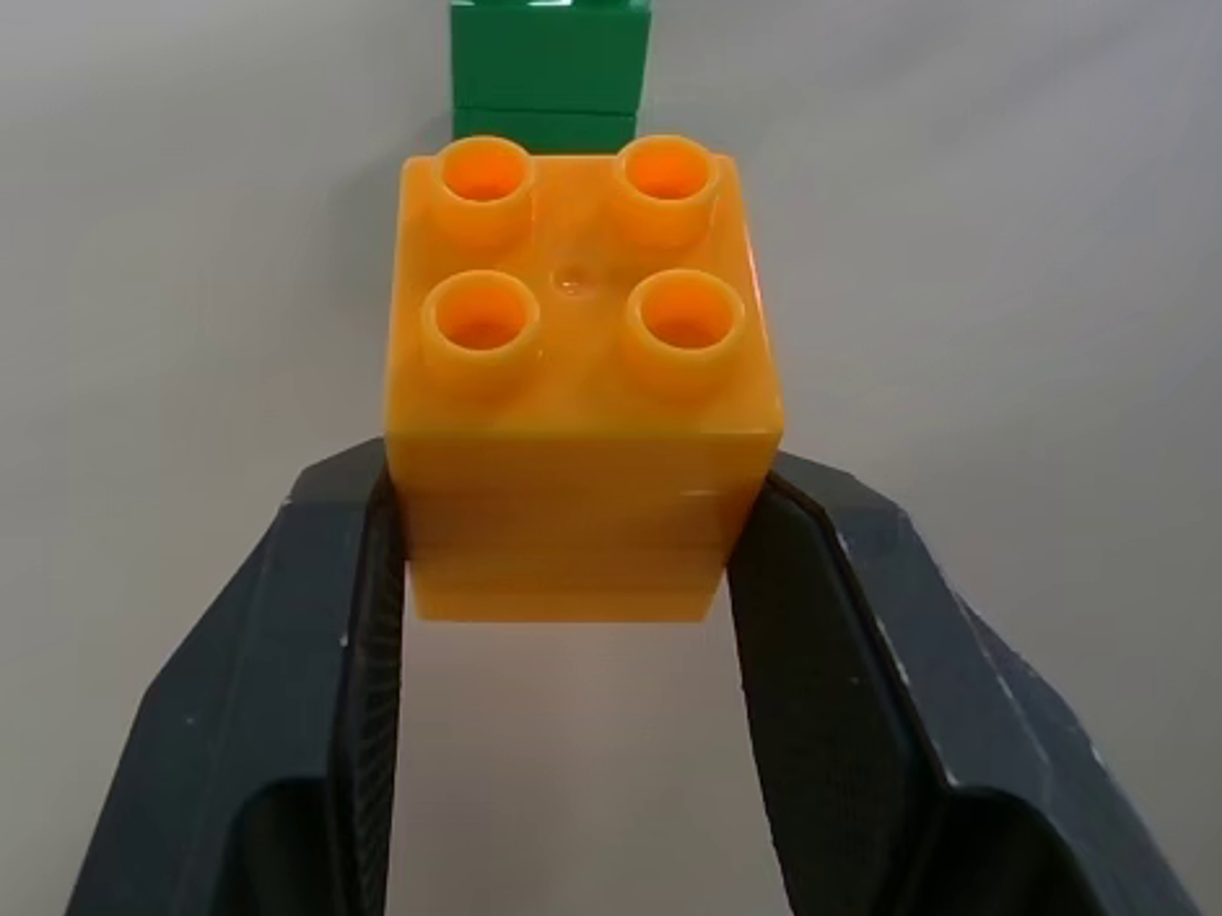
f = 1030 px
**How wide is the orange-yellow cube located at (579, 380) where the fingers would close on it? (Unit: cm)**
About 3.2 centimeters.

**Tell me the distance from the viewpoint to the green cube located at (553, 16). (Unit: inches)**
About 6.7 inches.

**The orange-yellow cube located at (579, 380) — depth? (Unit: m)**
About 0.085 meters.

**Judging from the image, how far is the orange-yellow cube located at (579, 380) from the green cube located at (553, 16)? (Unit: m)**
About 0.107 meters.

